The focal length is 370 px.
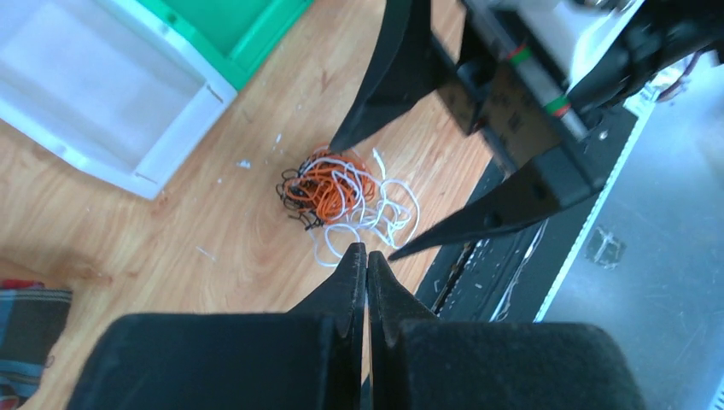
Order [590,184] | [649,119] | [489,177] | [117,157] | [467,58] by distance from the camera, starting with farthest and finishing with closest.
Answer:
[649,119] > [489,177] > [117,157] > [467,58] > [590,184]

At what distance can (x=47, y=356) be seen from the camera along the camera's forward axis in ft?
0.86

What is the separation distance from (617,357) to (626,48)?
17.4 centimetres

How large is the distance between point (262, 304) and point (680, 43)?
364 mm

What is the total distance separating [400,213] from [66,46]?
34.2 centimetres

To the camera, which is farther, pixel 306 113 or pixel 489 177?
pixel 489 177

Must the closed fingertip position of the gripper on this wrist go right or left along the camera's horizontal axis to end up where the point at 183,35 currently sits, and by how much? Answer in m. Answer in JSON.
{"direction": "left", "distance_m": 0.136}

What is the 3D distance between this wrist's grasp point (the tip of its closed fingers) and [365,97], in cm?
9.6

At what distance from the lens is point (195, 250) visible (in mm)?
352

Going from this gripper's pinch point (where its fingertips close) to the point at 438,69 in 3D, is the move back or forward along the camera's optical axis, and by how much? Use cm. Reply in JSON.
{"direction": "forward", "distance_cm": 6.3}

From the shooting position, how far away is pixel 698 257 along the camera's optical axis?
1.695 feet

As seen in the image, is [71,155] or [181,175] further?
[181,175]

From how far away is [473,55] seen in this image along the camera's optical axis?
0.18 meters

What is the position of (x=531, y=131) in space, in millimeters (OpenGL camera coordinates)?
(66, 31, -148)

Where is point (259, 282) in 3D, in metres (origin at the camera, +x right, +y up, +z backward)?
(-0.109, -0.074, -0.369)

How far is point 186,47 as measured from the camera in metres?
0.27

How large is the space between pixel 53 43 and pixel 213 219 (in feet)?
0.65

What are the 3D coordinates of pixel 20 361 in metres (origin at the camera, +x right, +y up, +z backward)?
(-0.233, -0.103, -0.245)

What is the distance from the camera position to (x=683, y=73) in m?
0.49

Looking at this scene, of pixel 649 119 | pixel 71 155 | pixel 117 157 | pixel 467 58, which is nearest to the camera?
pixel 467 58

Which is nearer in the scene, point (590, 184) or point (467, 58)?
point (590, 184)

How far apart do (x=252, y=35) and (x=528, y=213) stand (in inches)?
10.81

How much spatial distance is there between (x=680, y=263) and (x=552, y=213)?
1.736ft

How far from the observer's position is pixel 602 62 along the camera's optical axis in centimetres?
15.8

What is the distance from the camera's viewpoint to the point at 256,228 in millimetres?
365

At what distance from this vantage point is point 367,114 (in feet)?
0.71

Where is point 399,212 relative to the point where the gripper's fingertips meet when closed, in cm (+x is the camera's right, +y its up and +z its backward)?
(3.5, 1.5, -25.3)
